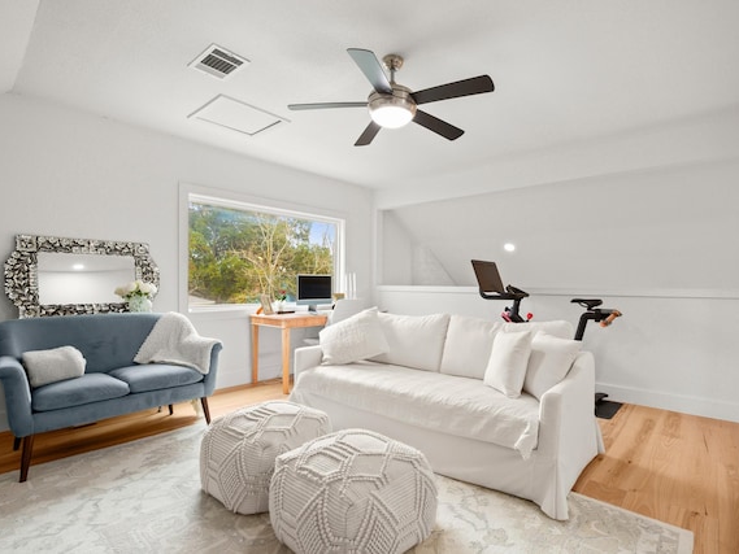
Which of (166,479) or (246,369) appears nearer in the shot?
(166,479)

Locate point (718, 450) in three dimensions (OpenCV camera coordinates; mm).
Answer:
(2362, 1175, 2720)

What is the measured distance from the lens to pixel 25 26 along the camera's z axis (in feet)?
6.99

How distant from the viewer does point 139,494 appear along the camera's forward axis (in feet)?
7.08

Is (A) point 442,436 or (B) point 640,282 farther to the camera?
(B) point 640,282

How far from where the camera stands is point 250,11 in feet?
6.70

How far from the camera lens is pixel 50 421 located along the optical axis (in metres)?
2.43

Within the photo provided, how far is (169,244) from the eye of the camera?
152 inches

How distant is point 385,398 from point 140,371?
1753 millimetres

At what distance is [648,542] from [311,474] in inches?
58.5

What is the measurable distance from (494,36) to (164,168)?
3030mm

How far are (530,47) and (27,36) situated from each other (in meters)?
2.75

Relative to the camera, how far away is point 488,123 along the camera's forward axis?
11.2 feet

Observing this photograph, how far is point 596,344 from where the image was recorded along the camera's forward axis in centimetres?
399

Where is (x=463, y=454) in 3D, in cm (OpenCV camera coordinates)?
(52, 99, 228)

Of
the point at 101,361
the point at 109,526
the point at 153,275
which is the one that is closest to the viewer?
the point at 109,526

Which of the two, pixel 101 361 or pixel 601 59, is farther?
pixel 101 361

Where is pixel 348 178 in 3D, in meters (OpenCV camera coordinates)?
(-0.26, -1.25, 5.23)

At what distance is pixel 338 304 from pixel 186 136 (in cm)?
217

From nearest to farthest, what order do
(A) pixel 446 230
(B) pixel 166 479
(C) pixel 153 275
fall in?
(B) pixel 166 479 → (C) pixel 153 275 → (A) pixel 446 230

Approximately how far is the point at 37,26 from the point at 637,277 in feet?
17.1

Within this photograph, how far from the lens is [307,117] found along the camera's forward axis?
3.35 meters

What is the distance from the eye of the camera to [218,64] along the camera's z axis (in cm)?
253
